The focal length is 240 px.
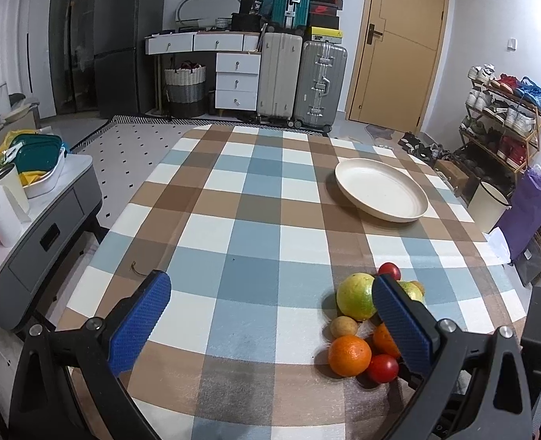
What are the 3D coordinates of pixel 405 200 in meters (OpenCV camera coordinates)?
(0.269, -0.035, 0.427)

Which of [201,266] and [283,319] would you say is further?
[201,266]

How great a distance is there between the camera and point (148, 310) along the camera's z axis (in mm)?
86

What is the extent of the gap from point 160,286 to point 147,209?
279mm

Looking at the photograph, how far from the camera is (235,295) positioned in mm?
253

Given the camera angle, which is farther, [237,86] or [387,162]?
[237,86]

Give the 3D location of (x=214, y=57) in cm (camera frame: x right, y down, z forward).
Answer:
(-47.6, -135.2, 165.7)

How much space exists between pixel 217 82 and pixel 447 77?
2.298m

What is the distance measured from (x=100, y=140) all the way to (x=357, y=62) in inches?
92.64

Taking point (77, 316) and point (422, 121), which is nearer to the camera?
point (77, 316)

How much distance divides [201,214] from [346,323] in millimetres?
244

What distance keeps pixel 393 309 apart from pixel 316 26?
2.021 meters

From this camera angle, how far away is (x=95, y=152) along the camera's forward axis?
50.98 inches

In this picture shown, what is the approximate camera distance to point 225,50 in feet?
4.800

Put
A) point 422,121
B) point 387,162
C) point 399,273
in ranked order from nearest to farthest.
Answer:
point 399,273 < point 387,162 < point 422,121

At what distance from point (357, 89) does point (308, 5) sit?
1.018 meters

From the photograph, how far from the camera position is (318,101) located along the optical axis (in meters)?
1.683

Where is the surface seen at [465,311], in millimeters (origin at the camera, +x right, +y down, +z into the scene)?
(275, 136, 242)

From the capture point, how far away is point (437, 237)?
1.177 feet

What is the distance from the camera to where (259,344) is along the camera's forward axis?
0.213 m

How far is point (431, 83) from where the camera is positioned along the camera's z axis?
1848 millimetres

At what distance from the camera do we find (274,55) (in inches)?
58.12

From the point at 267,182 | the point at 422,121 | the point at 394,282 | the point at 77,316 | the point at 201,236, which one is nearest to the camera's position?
the point at 394,282
